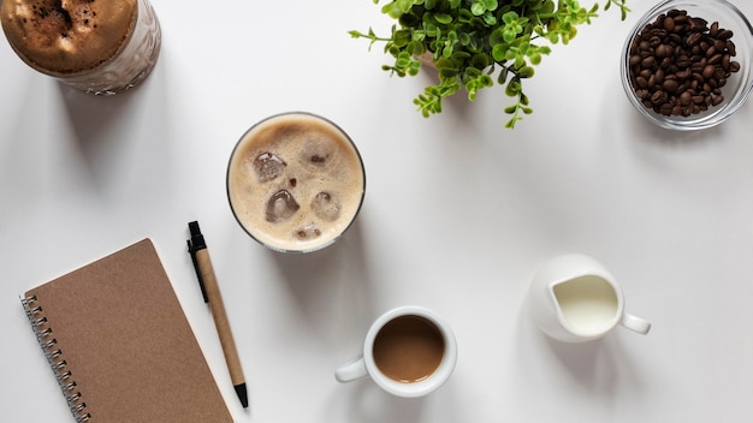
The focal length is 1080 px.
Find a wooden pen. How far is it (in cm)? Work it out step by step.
Location: (217, 308)
Edges: (190, 224), (245, 406)
Span in the image = sqrt((245 - 190)^2 + (406 - 224)^2) = 190 px
Real span ≈ 12.7 cm
Distance = focal length * real span / span in the image = 1080 * 12.7 / 190 = 72.2 cm
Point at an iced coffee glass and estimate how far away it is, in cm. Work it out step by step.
Location: (295, 182)
Edges: (290, 112), (300, 251)
Span in the image = sqrt((300 - 290)^2 + (251 - 112)^2) = 139 px
Real span ≈ 8.9 cm
Distance = focal length * real span / span in the image = 1080 * 8.9 / 139 = 69.2 cm
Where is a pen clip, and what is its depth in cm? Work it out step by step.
Location: (193, 250)
Edges: (193, 221), (205, 302)
Span in the image = sqrt((205 - 193)^2 + (302 - 221)^2) = 82 px
Real span ≈ 5.4 cm
Distance = focal length * real span / span in the image = 1080 * 5.4 / 82 = 71.1 cm
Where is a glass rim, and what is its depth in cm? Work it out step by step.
Location: (236, 150)
Edges: (280, 112), (309, 251)
Span in the image = sqrt((309 - 280)^2 + (251 - 112)^2) = 142 px
Real span ≈ 9.0 cm
Distance = focal length * real span / span in the image = 1080 * 9.0 / 142 = 68.5 cm
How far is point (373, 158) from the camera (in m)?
0.72
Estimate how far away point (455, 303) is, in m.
0.73
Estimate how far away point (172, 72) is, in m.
0.72
